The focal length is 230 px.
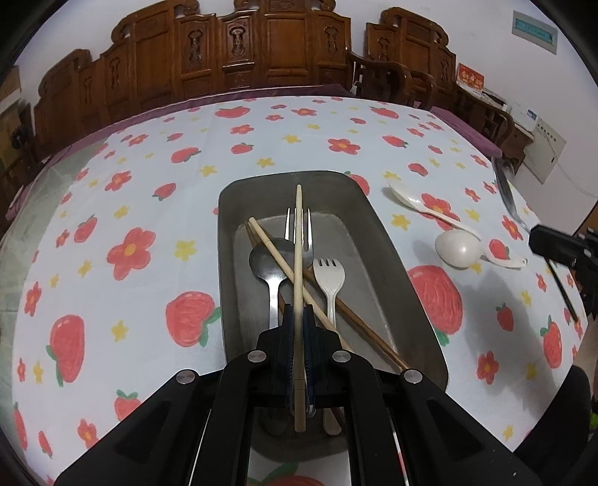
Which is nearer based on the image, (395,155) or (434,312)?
(434,312)

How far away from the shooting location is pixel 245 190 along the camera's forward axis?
20.0 centimetres

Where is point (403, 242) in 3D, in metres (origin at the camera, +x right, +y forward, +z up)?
(0.114, 0.231, 0.013)

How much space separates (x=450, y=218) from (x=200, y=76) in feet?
4.083

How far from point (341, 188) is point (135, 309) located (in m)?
0.228

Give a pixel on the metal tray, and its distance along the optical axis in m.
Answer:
(388, 261), 0.167 m

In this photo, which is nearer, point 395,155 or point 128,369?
point 128,369

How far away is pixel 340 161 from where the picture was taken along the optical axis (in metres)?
0.315

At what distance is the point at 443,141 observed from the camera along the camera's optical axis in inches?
17.02

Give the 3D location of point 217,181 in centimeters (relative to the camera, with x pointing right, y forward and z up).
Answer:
(-10.6, 27.6, 9.5)

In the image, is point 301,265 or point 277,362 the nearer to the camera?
point 277,362

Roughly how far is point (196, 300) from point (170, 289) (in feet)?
0.099

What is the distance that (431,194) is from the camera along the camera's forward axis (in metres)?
0.289

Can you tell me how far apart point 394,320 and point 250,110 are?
503 mm

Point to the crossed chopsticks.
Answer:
[321,310]

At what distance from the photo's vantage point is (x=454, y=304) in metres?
0.189

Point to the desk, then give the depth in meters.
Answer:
[130,179], 0.286 meters

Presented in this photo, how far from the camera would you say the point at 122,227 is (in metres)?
0.227

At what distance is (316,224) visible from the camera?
0.235 meters

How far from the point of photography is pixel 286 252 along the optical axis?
185 mm
